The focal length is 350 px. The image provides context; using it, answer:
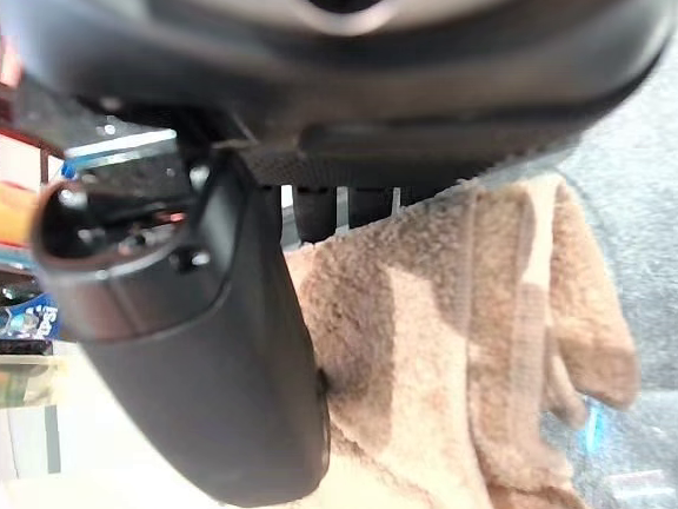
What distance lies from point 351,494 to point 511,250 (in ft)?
0.299

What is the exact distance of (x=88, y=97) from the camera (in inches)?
2.09

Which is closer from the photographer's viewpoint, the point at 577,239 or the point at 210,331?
the point at 210,331

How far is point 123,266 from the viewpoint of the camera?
5.4 centimetres

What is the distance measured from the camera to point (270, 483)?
0.296ft

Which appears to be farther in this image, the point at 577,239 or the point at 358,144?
the point at 577,239

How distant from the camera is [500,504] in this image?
0.298 ft

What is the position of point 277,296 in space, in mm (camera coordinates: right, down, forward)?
(-13, 9, 72)

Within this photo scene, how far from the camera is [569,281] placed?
9.0 cm

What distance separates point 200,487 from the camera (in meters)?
0.088

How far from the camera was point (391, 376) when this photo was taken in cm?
10.1

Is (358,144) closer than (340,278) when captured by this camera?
Yes

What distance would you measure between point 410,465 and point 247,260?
79 mm

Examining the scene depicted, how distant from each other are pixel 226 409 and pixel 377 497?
67mm

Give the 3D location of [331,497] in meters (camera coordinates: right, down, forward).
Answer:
(-0.003, 0.082, 0.115)

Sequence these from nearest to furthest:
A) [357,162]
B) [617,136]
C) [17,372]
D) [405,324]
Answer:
[357,162] < [405,324] < [617,136] < [17,372]

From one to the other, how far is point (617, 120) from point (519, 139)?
0.539 feet

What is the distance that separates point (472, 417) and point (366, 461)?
39 mm

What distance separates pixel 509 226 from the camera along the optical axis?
0.091m

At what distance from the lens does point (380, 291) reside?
10.5cm

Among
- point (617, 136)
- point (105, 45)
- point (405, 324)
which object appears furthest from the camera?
point (617, 136)

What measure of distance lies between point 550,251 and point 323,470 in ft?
0.285

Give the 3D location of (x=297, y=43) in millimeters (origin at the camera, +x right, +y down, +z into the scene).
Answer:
(-5, -26, 46)
